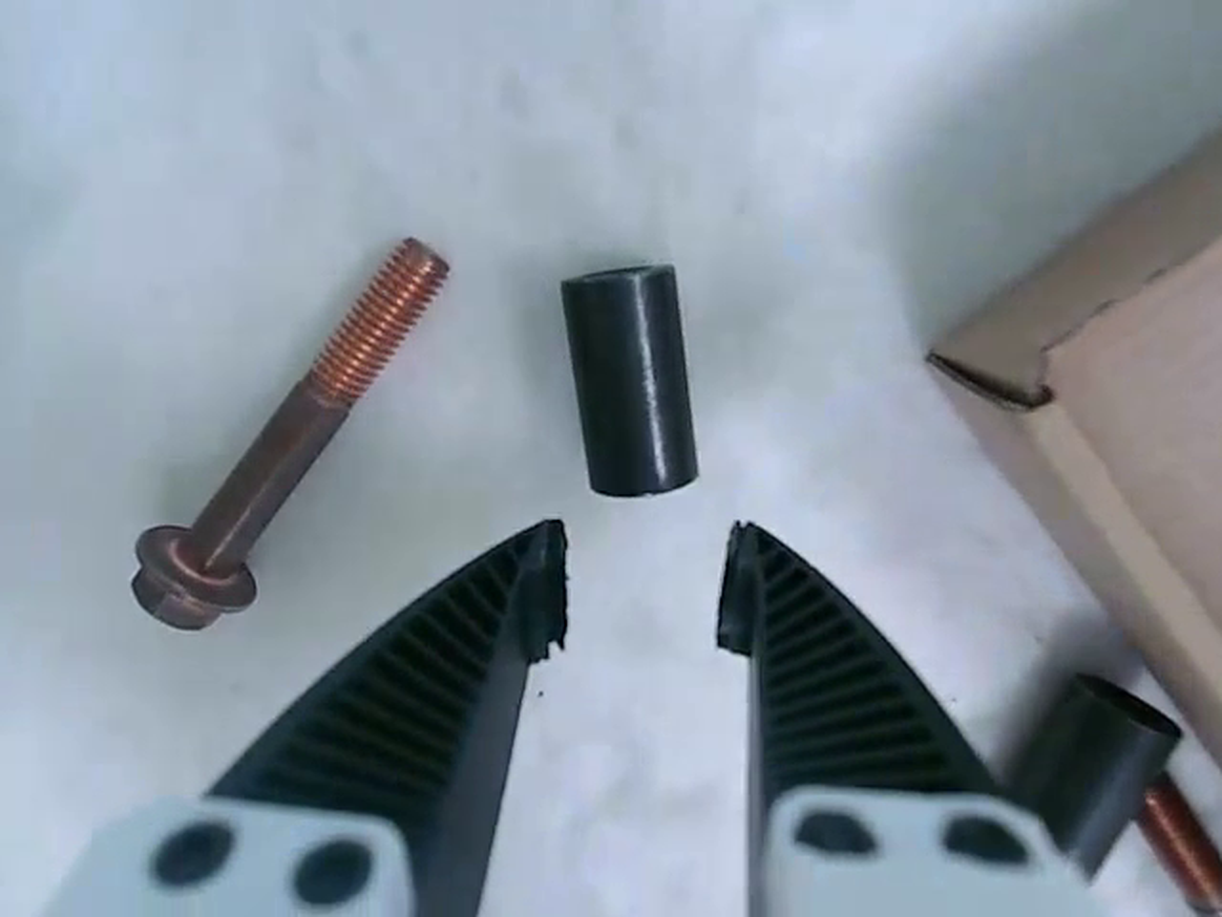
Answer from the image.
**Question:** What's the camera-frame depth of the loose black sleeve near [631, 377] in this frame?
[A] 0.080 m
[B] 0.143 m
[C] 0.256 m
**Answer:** B

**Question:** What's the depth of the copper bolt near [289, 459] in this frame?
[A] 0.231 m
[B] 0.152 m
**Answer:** B

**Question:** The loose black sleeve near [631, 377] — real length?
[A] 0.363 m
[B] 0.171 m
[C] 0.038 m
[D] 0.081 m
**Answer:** C

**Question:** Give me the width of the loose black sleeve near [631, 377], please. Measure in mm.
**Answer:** 19 mm

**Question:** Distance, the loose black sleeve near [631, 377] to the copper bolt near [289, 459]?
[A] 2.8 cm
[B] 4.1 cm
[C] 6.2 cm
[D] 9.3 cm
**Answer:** C

